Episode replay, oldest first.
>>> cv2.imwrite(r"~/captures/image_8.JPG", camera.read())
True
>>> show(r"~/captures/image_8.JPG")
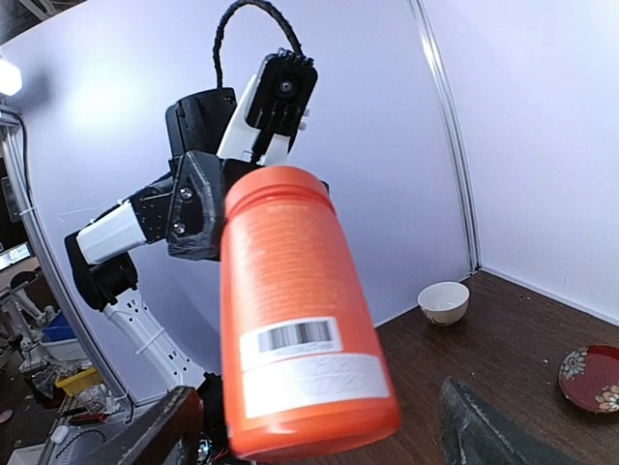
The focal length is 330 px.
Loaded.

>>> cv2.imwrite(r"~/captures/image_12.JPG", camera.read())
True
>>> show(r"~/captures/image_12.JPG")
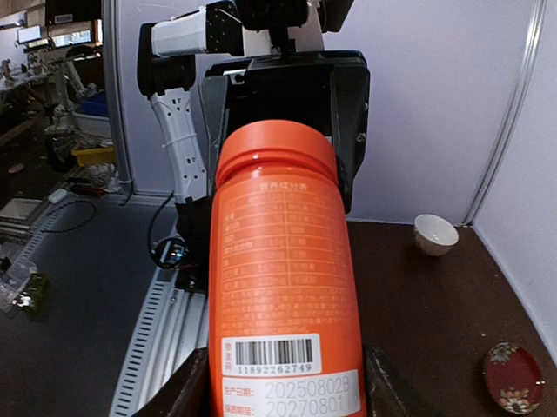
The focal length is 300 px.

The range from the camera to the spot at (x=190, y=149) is 18.6 inches.
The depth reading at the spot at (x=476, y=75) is 22.9 inches.
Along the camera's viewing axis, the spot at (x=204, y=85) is 6.2 inches out.
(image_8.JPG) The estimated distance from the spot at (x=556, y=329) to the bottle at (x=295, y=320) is 26.5 inches.
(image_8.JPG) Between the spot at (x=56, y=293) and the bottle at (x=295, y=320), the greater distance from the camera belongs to the spot at (x=56, y=293).
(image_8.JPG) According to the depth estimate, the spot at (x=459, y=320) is 26.4 inches from the camera.
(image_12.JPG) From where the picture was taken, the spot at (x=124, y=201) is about 27.8 inches away.
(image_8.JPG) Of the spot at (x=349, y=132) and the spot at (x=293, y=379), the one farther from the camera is the spot at (x=349, y=132).
